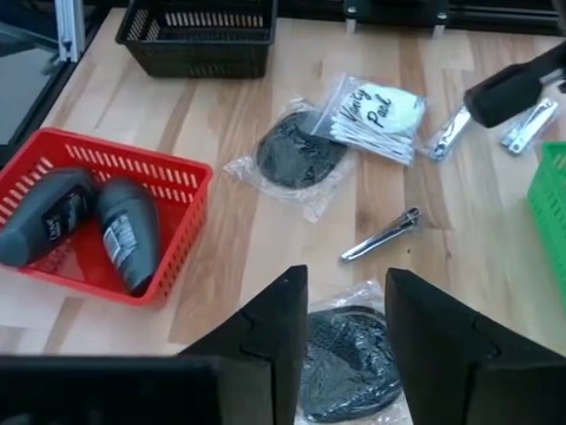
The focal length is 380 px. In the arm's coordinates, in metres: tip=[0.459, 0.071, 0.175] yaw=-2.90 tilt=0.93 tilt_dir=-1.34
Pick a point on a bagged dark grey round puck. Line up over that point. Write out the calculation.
Bagged dark grey round puck: at (339, 361)
Going straight down, the gripper lands at: (322, 385)
Error right in the image ≈ 0.012 m
Error up in the image ≈ 0.015 m
Image right, in the arm's axes = (cos(yaw), sin(yaw)) = (cos(-2.90), sin(-2.90)) = (-0.971, -0.239)
Image up, in the arm's axes = (-sin(yaw), cos(yaw)) = (0.239, -0.971)
Move = error right × image right + error up × image up = 0.012 × (-0.971, -0.239) + 0.015 × (0.239, -0.971) = (-0.008, -0.017) m
New position = tip + move = (0.459, 0.071) + (-0.008, -0.017) = (0.451, 0.054) m
Length of the move = √((-0.008)² + (-0.017)²) = 0.019 m
Lined up before moving (within 0.02 m)? 0.019 < 0.02, so yes
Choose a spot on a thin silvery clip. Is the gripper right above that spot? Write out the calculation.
Thin silvery clip: at (381, 234)
Going straight down, the gripper lands at: (322, 385)
Error right in the image ≈ 0.051 m
Error up in the image ≈ 0.115 m
Image right, in the arm's axes = (cos(yaw), sin(yaw)) = (cos(-2.90), sin(-2.90)) = (-0.971, -0.239)
Image up, in the arm's axes = (-sin(yaw), cos(yaw)) = (0.239, -0.971)
Move = error right × image right + error up × image up = 0.051 × (-0.971, -0.239) + 0.115 × (0.239, -0.971) = (-0.022, -0.124) m
New position = tip + move = (0.459, 0.071) + (-0.022, -0.124) = (0.437, -0.053) m
Length of the move = √((-0.022)² + (-0.124)²) = 0.126 m
Lined up (within 0.02 m)? 0.126 ≥ 0.02, so no
